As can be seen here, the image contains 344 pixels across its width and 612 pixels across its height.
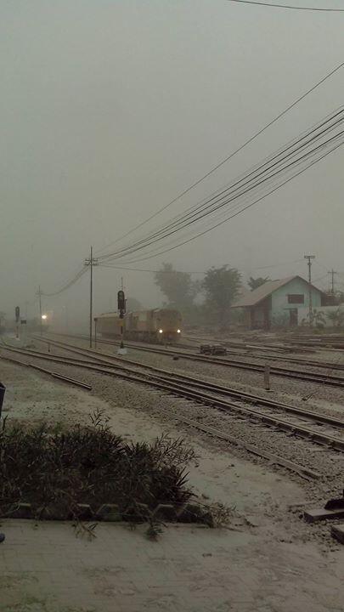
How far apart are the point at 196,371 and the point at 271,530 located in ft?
51.6

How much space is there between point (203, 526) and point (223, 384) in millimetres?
11517

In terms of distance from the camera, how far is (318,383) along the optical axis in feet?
55.4

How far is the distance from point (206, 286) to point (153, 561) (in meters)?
70.1

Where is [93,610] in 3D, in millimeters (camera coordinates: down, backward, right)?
(1926, -3199, -500)

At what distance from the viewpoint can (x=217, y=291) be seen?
72.9 m

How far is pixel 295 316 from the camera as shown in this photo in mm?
62500

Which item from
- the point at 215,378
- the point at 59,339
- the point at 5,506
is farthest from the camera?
the point at 59,339

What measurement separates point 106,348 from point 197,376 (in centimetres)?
1904

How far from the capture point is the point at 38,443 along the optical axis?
5984 millimetres

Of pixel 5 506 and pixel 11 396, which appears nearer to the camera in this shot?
pixel 5 506

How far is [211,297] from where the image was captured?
75.3 metres

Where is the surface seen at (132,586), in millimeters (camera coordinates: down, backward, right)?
(2020, -3639, -281)

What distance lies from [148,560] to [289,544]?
5.54 ft

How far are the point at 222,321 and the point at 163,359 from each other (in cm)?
4898

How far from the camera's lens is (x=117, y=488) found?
17.1ft

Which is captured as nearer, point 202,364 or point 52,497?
point 52,497

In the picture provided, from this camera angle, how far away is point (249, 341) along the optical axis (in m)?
43.0

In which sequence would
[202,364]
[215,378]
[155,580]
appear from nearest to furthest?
[155,580], [215,378], [202,364]

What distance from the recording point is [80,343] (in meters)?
44.6

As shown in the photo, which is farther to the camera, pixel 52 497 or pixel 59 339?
pixel 59 339

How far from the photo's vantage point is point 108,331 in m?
54.6

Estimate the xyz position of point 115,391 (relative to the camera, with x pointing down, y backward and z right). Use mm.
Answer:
(2627, -15562, -1751)
